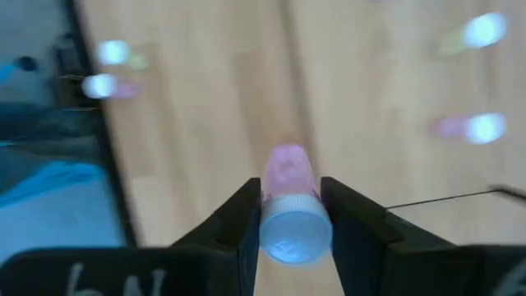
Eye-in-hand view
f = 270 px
[request] Set the gripper width for the white cap at [297, 226]: how wide is it? Round it. Tell me briefly.
[reply] 1 inch, roughly.
[request] How far into the scene is the white cap at [297, 226], counting from the camera? Round it. Tell me briefly.
[reply] Roughly 3 inches from the viewpoint.
